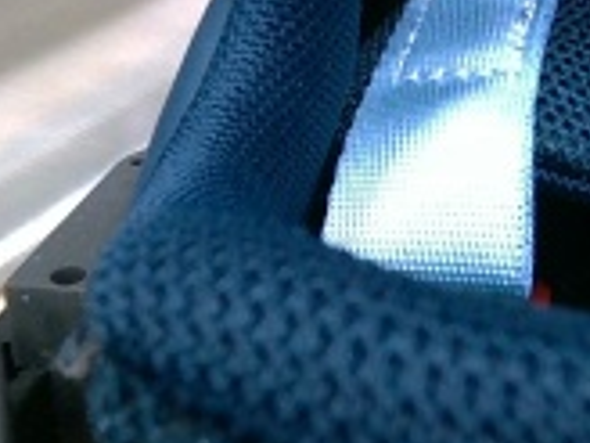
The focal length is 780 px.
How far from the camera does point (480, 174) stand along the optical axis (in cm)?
7.7

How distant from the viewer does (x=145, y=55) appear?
0.800 feet

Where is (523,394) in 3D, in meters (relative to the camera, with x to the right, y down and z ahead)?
(0.016, 0.012, 0.053)

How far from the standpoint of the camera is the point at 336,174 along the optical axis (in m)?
0.084

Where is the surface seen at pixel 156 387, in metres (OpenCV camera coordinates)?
(-0.010, 0.012, 0.062)

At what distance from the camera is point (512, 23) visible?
0.084 meters

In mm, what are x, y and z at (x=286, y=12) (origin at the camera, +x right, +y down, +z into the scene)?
(-1, -21, 79)

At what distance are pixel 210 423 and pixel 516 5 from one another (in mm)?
56

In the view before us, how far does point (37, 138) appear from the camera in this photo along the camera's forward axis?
227 millimetres

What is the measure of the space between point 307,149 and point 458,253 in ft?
0.062

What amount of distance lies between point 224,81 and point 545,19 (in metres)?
0.036

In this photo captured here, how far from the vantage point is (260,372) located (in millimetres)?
58

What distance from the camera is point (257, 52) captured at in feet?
0.257

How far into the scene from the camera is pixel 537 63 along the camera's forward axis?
8.1 centimetres

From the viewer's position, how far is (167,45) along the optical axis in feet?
0.808

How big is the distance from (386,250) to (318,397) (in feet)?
0.081

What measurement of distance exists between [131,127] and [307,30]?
0.502ft
